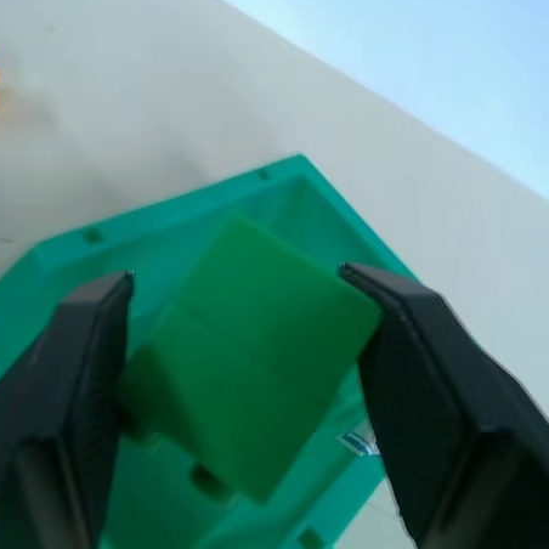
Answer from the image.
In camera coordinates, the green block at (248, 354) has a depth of 0.083 metres.
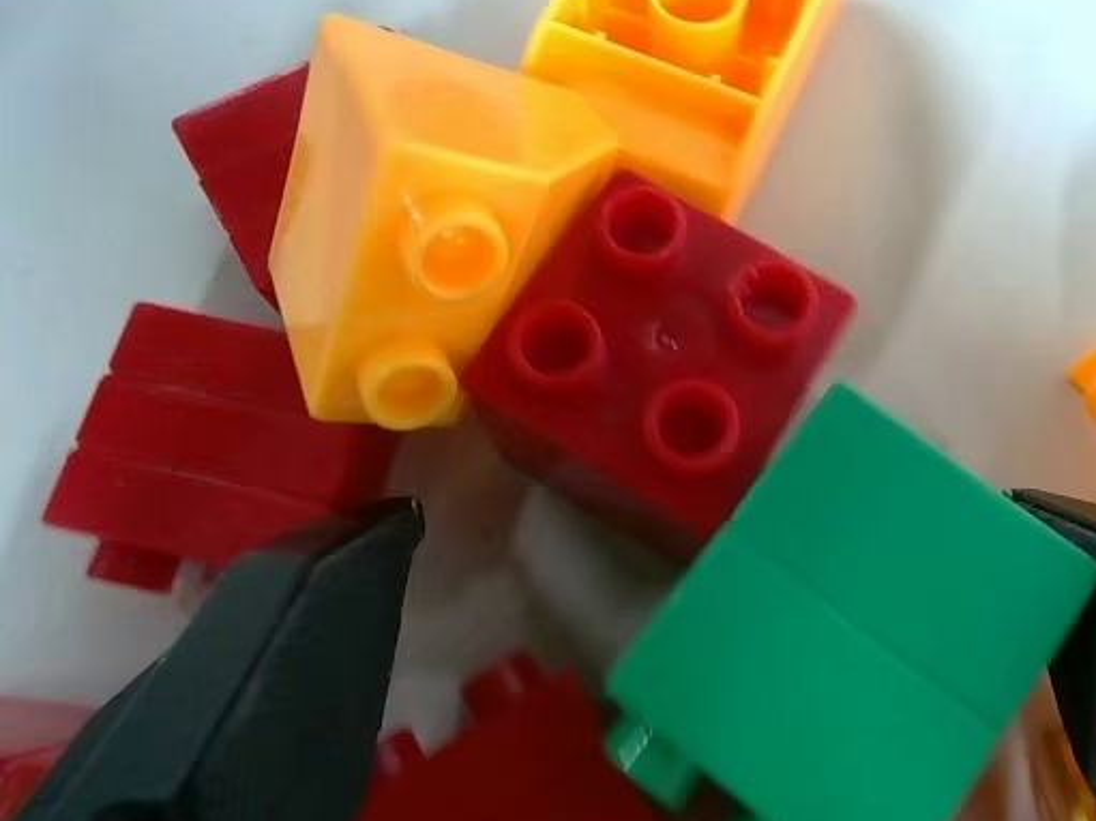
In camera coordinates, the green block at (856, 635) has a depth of 0.081 metres.
